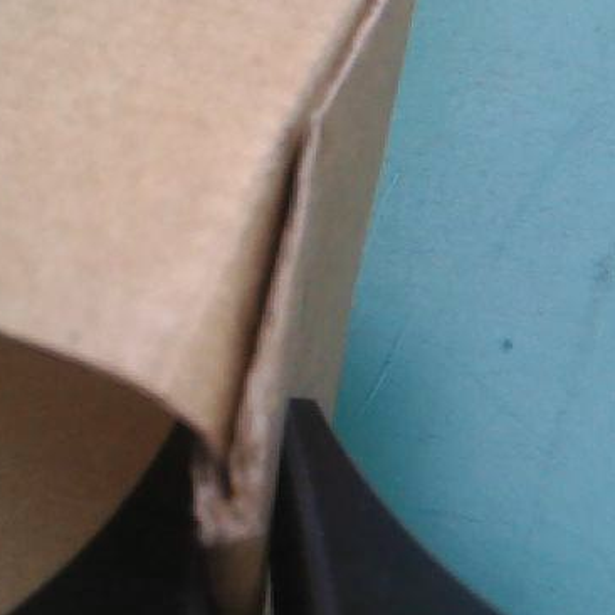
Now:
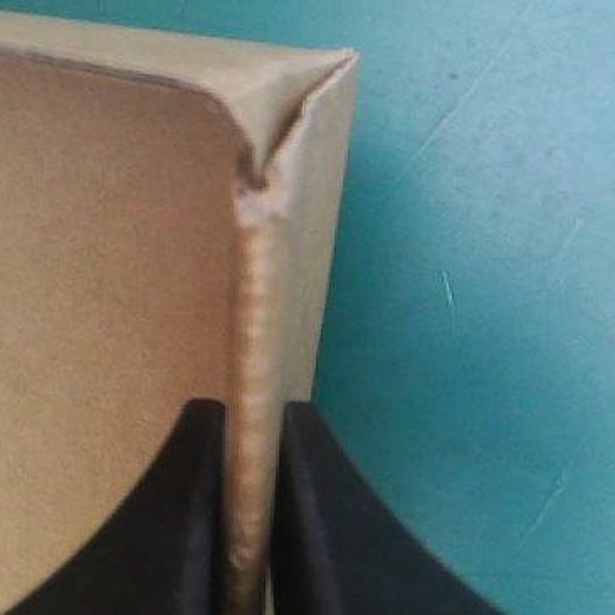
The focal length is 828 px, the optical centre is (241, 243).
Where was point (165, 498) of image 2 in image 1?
on the gripper
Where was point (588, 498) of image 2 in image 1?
[413, 368]
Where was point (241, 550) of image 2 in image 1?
moved
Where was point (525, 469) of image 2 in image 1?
[365, 352]
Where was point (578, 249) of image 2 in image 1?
[397, 194]
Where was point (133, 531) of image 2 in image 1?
on the gripper
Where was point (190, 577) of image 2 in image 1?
on the gripper
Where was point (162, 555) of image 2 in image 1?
on the gripper
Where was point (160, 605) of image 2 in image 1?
on the gripper
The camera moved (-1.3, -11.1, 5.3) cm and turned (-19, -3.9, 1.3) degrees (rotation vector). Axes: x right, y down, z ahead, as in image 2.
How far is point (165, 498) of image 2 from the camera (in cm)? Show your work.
Match in image 1: it moves with the camera, so can't triangulate
Estimated depth ≈ 9.0 cm
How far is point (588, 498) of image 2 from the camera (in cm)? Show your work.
Match in image 1: (413, 368)
Lens distortion: small
Corrected for the turn = (413, 368) rotated by (19, 3.9, -1.3) degrees = (474, 86)
Disparity in y = 86 − 498 = -412 px
Pixels from centre = 86 − 243 = -157 px
Depth = (focal length × move down − pixels from centre × move ahead) ÷ disparity = (828 × (-11.1) − (-157) × 5.3) ÷ (-412) = (-9190.8 − (-832.1)) ÷ (-412) = -8358.7 ÷ (-412) = 20.3 cm
